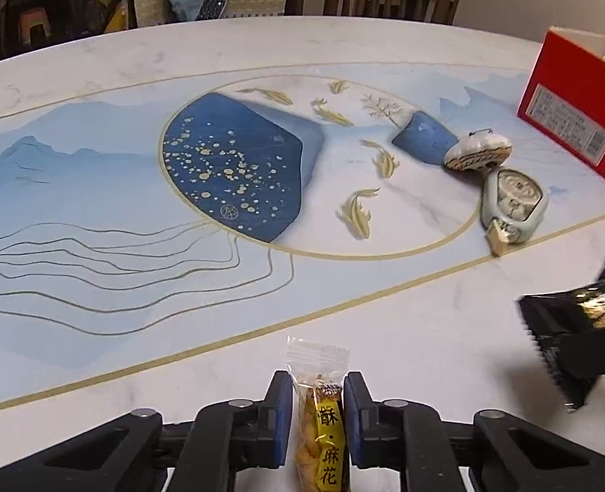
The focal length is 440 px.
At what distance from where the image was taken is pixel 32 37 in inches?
96.46

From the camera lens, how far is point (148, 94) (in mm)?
361

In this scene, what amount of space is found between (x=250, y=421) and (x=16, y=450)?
0.125m

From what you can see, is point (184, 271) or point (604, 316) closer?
point (604, 316)

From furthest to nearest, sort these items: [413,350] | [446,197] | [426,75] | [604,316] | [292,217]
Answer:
[426,75] > [446,197] > [292,217] > [413,350] > [604,316]

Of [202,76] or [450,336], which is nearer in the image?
[450,336]

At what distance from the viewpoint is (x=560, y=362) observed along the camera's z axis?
158mm

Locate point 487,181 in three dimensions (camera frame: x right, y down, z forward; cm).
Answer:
(13.3, -4.9, 30.1)

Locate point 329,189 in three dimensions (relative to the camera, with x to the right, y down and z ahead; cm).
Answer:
(1.7, -3.7, 28.6)

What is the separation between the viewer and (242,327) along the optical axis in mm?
203

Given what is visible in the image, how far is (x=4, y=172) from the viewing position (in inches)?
10.60

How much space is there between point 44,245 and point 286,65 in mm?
305

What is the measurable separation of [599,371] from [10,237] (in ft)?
1.013

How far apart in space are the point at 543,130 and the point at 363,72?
0.202 meters

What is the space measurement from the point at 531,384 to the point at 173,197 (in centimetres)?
22.9

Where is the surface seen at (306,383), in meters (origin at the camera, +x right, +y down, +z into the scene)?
(0.001, 0.044, 0.138)

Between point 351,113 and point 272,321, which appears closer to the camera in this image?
point 272,321

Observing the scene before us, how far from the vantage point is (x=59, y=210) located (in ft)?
0.807

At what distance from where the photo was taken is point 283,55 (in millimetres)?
452

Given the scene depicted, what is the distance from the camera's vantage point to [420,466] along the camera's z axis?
0.229 feet

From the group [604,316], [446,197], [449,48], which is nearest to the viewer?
[604,316]

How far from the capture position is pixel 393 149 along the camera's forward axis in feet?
1.093

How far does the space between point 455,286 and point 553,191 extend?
17.2 cm
